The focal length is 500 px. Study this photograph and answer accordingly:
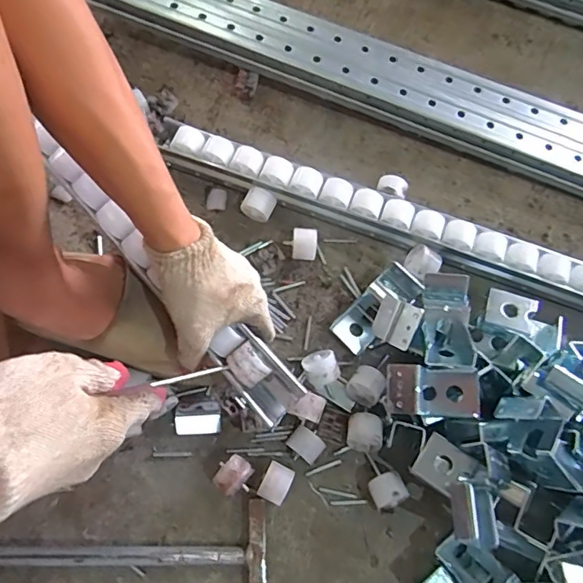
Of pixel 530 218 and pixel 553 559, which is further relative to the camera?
pixel 530 218

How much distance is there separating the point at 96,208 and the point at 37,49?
0.17m

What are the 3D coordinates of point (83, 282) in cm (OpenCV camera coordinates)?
(-18.7, -0.8, 44.8)

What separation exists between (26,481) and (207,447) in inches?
10.50

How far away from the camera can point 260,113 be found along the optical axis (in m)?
0.63

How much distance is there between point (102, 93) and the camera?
0.33 m

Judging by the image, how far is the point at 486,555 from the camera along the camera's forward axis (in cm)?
47.2

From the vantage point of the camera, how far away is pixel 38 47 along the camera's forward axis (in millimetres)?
305

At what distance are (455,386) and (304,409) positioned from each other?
0.490 feet

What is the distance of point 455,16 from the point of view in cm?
69.4

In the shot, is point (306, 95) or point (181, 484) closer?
point (181, 484)

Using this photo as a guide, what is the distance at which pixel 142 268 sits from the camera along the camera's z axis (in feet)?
1.47

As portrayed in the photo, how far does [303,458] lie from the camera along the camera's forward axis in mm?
491

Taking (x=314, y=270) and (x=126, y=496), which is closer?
(x=126, y=496)

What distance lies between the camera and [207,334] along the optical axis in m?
0.41

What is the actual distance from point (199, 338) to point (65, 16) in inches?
9.48

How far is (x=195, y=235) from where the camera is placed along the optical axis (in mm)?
389

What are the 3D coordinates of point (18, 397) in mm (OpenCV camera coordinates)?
(-138, 54, 252)

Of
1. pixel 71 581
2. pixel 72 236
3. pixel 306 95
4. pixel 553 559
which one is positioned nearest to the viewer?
pixel 553 559

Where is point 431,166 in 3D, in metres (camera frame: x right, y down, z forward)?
(0.172, -0.154, 0.613)

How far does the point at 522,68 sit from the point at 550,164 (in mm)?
194

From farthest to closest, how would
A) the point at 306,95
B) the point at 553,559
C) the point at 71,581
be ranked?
the point at 306,95, the point at 71,581, the point at 553,559

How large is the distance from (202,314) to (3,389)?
170 millimetres
